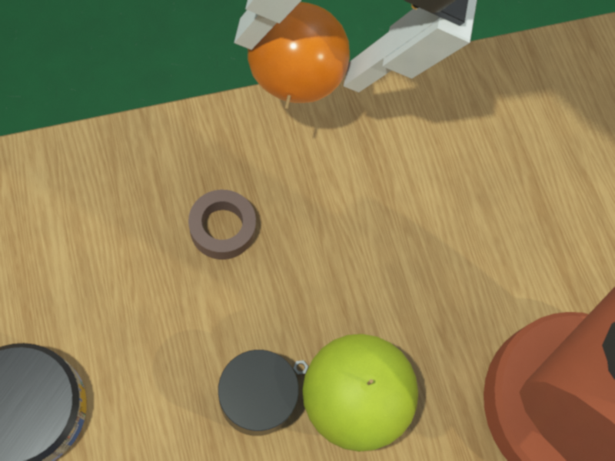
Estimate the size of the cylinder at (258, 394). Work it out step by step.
True span ≈ 5.9 cm
Endpoints: (258, 349), (258, 436)
Span in the image = 436 - 349 = 87 px
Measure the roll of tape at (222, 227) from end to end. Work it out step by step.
True span ≈ 5.5 cm
Endpoints: (222, 190), (222, 259)
Span in the image = 259 - 190 = 69 px
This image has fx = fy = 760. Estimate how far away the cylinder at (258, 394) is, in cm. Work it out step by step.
Depth = focal length × true span / span in the image = 760 × 5.9 / 87 = 51.5 cm
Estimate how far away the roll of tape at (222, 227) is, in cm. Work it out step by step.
Depth = focal length × true span / span in the image = 760 × 5.5 / 69 = 60.6 cm
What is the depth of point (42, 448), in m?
0.50
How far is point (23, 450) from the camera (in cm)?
50.1
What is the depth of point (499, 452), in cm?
56.1
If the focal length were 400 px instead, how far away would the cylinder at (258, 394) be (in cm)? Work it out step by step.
Depth = focal length × true span / span in the image = 400 × 5.9 / 87 = 27.1 cm
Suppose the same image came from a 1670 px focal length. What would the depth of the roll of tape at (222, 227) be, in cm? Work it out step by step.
Depth = focal length × true span / span in the image = 1670 × 5.5 / 69 = 133.1 cm
